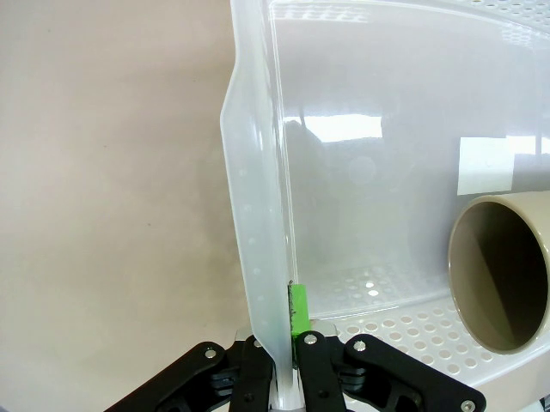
In camera coordinates, point x=444, y=52 has a depth of 14.6 centimetres.
A straight line from point x=52, y=109 to point x=183, y=212 would be 10.1 centimetres long.
A straight line from point x=81, y=126 to point x=444, y=52 would be 21.4 centimetres long.
Point x=81, y=126 lies at roughly 14.8 centimetres from the camera.
Point x=443, y=355 and point x=217, y=96 sit about 19.8 centimetres from each other.
In camera coordinates, point x=217, y=96 has a depth of 15.3 centimetres.
